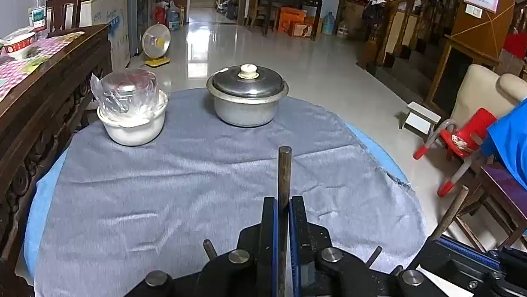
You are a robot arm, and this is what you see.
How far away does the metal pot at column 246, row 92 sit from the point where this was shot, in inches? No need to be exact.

25

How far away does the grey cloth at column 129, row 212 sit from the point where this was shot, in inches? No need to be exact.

16

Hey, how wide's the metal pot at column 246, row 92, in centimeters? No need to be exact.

20

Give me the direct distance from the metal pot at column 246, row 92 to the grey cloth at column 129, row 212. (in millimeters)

390

